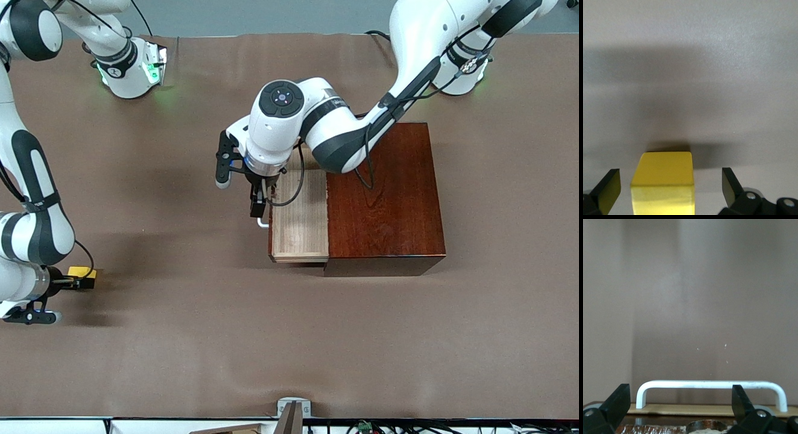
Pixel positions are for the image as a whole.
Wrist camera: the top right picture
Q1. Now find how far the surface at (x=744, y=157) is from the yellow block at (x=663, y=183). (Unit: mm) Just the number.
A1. 89

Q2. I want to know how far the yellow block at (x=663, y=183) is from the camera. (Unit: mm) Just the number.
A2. 130

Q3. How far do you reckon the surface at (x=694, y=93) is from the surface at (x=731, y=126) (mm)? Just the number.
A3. 49

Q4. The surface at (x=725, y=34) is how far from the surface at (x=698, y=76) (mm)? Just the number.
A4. 41

